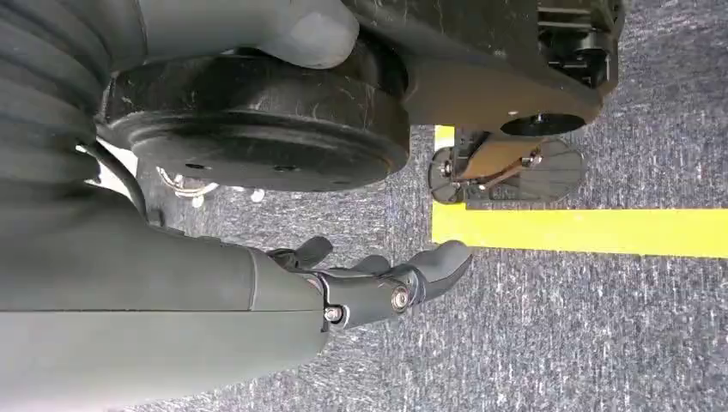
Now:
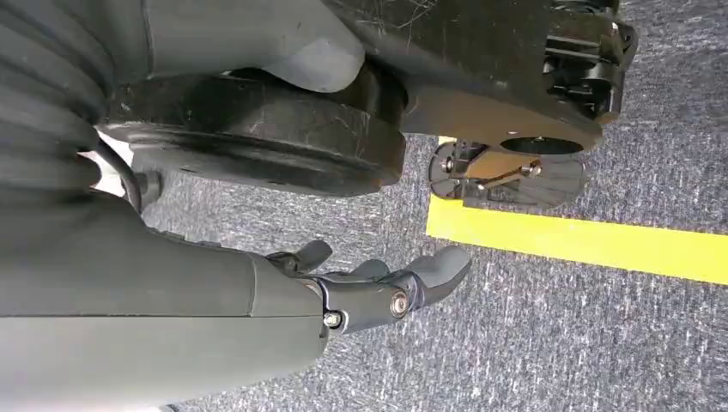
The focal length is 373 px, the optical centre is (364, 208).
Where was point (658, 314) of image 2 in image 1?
[679, 296]
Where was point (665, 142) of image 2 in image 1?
[660, 123]
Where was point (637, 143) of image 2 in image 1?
[632, 128]
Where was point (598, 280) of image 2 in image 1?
[612, 268]
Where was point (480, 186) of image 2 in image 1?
[481, 186]
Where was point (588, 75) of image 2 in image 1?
[582, 46]
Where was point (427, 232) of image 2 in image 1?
[432, 239]
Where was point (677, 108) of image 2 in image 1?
[667, 89]
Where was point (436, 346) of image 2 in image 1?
[455, 354]
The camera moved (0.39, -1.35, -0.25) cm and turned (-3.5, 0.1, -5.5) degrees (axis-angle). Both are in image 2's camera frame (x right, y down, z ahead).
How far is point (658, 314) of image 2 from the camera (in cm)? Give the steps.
Same point in image 1: (679, 296)
Lens distortion: small
Without the rotation = (679, 296) rotated by (3.5, -0.1, 5.5) degrees = (665, 301)
Shift in y = 301 - 314 = -13 px
Pixels from centre = 301 - 208 = 93 px
Depth = (focal length * move down - pixels from centre * move ahead) / shift = (373 * (-1.35) - 93 * (-0.25)) / (-13) = (-503.55 - (-23.25)) / (-13) = -480.3 / (-13) = 36.9 cm
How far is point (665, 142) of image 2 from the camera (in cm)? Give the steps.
Same point in image 1: (660, 123)
Lens distortion: small
Without the rotation = (660, 123) rotated by (3.5, -0.1, 5.5) degrees = (671, 128)
Shift in y = 128 - 142 = -14 px
Pixels from centre = 128 - 208 = -80 px
Depth = (focal length * move down - pixels from centre * move ahead) / shift = (373 * (-1.35) - (-80) * (-0.25)) / (-14) = (-503.55 - 20) / (-14) = -523.55 / (-14) = 37.4 cm
